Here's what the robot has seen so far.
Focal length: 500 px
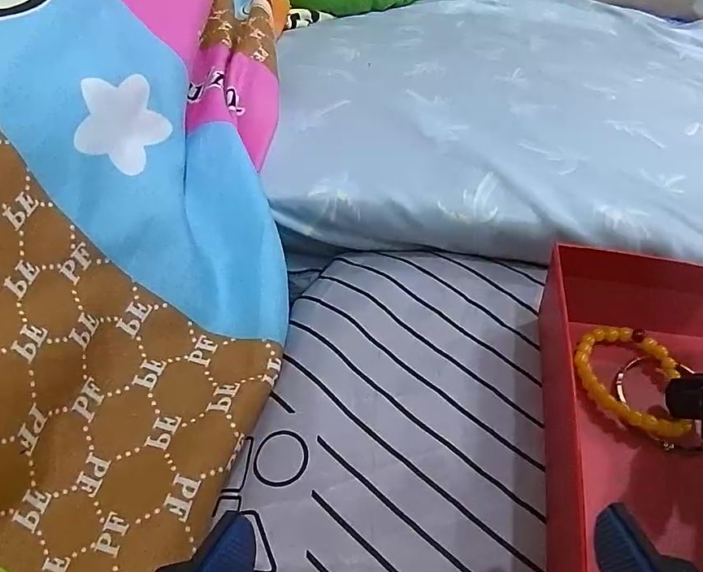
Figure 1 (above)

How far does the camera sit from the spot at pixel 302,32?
approx. 24.1 inches
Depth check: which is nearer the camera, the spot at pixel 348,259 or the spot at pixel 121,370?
the spot at pixel 121,370
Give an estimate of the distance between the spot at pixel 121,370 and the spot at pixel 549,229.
approx. 9.0 inches
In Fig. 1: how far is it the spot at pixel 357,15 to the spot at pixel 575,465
approx. 29.9 inches
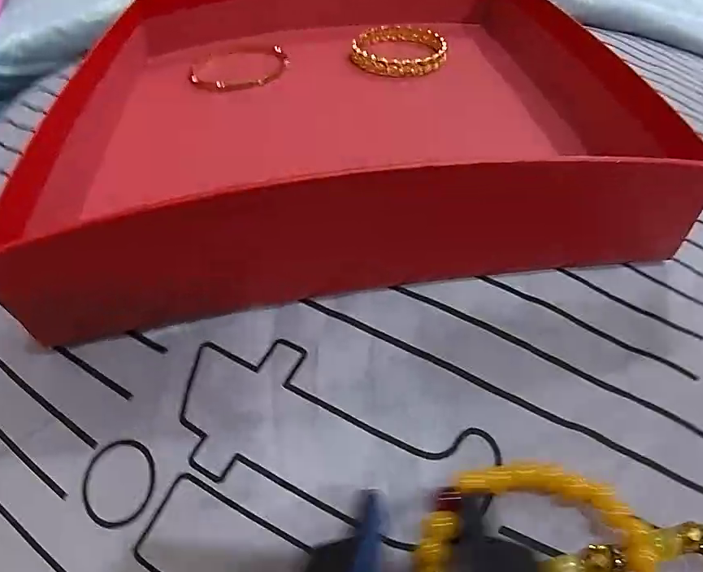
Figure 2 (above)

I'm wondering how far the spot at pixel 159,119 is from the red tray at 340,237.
approx. 6.4 inches
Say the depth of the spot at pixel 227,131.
approx. 9.0 inches
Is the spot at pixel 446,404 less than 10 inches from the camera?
yes
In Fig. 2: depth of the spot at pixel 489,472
approx. 4.8 inches
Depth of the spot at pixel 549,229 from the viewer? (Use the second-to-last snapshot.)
approx. 10.1 inches
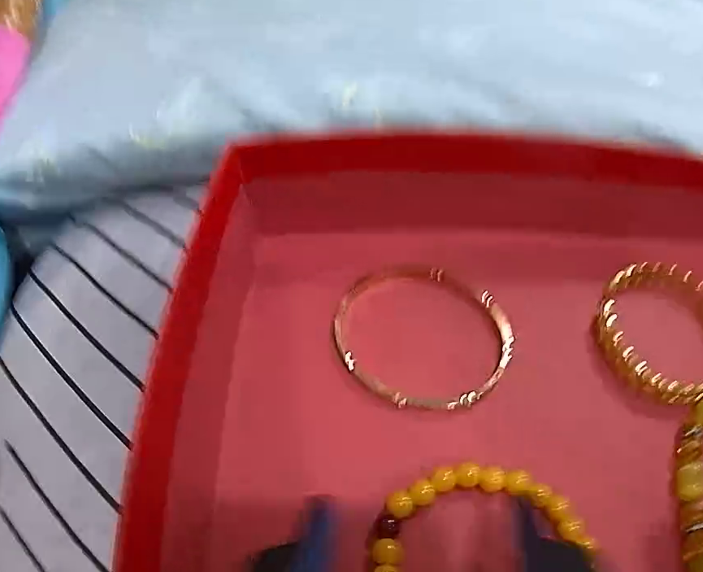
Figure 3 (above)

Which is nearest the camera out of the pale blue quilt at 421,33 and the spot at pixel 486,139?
the spot at pixel 486,139
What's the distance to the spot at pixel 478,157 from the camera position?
approx. 6.8 inches
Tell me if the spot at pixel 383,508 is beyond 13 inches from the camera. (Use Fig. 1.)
no
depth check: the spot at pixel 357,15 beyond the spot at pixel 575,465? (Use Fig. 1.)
yes
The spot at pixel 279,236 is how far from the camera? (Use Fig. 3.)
approx. 8.0 inches
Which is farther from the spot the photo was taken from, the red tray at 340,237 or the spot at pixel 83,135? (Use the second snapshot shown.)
the spot at pixel 83,135
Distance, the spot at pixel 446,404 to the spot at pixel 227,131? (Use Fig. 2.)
approx. 6.6 inches
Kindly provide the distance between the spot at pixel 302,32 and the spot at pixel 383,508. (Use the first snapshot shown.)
approx. 24.2 inches
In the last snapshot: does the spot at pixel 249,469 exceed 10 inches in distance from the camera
no
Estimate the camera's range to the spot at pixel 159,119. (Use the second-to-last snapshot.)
approx. 9.6 inches
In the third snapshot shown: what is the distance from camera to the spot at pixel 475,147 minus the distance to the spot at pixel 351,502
approx. 1.4 inches
